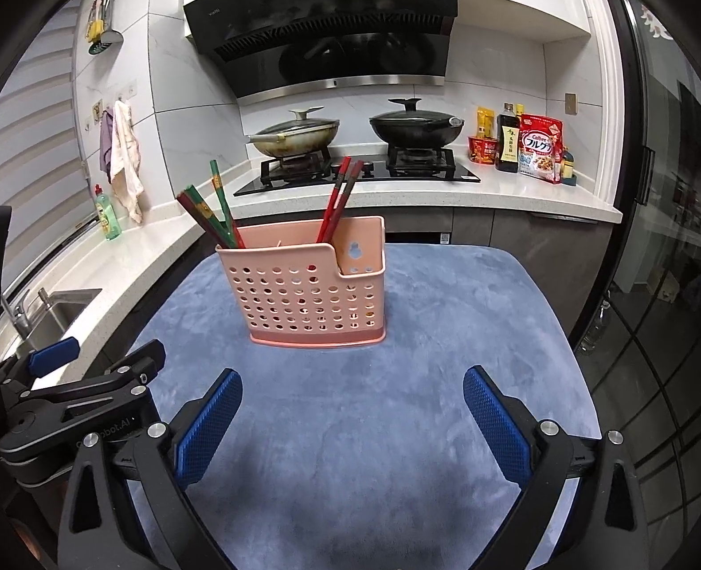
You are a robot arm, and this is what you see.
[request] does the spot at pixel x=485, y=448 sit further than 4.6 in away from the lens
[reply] yes
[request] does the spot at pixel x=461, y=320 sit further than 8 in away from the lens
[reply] yes
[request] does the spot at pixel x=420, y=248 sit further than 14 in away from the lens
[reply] yes
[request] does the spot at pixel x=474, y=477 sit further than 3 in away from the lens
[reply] yes
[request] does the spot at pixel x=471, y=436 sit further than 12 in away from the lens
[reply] no
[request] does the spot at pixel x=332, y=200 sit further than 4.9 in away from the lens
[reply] yes
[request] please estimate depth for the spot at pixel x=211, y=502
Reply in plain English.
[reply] From the viewpoint of this photo, the spot at pixel x=211, y=502 is 7.1 in away.
